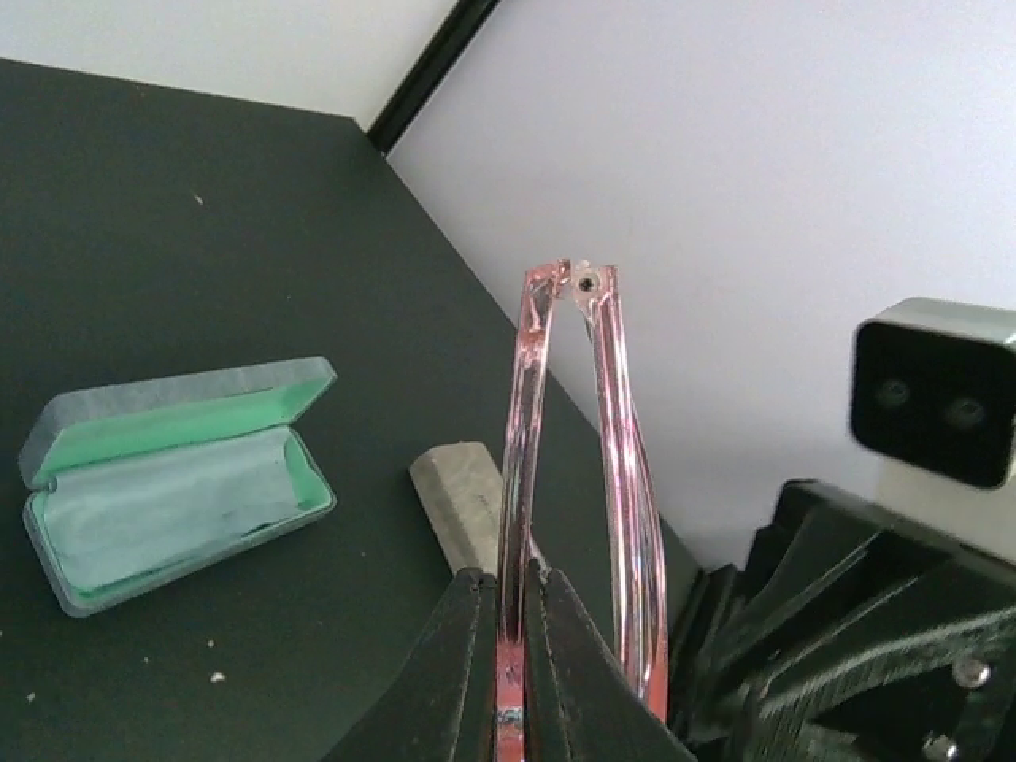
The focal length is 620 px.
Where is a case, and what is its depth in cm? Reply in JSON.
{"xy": [161, 477], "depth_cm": 35.3}
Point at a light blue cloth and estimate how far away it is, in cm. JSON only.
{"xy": [121, 519], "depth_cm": 33.2}
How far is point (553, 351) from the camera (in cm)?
81.0
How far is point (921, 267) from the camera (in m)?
0.610
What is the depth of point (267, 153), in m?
0.627
